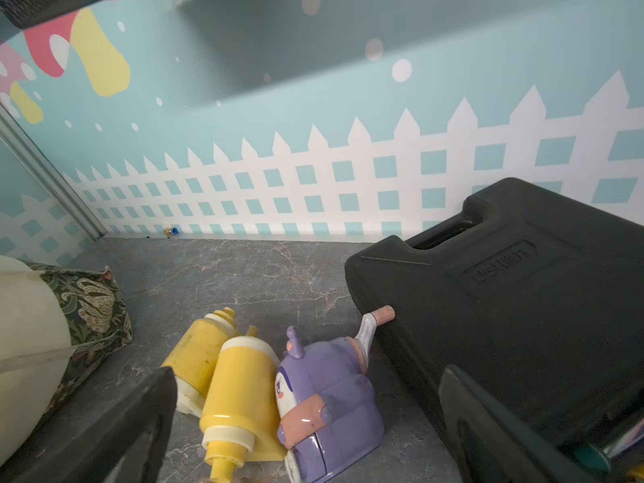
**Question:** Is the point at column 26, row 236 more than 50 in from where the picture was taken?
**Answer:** nope

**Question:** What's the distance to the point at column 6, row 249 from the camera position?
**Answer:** about 22.3 in

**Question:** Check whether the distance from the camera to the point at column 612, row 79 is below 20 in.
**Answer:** yep

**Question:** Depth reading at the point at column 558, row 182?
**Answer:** about 12.6 in

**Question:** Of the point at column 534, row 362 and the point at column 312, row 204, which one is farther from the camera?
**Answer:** the point at column 312, row 204

